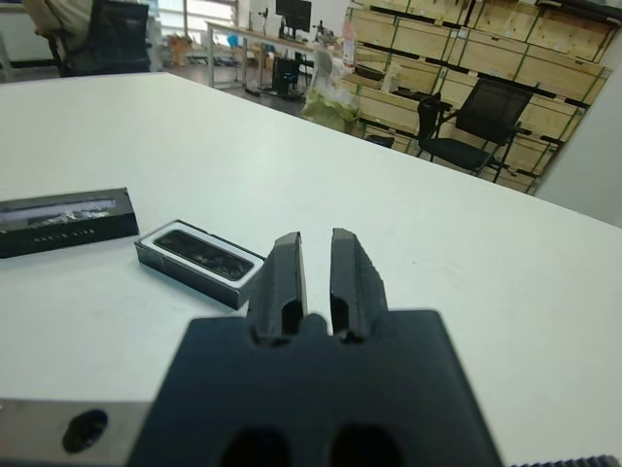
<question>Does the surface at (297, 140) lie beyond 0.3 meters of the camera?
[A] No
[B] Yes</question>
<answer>[B] Yes</answer>
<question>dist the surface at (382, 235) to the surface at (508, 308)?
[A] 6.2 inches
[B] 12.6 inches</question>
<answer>[A] 6.2 inches</answer>
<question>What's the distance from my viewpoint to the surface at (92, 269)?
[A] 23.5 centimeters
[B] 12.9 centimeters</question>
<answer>[A] 23.5 centimeters</answer>
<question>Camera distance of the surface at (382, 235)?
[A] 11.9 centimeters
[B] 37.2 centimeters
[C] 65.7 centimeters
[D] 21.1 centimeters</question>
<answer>[B] 37.2 centimeters</answer>
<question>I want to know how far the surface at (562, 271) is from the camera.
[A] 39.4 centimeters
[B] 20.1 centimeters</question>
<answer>[A] 39.4 centimeters</answer>
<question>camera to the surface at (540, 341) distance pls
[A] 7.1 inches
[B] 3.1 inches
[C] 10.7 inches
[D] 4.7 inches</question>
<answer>[C] 10.7 inches</answer>
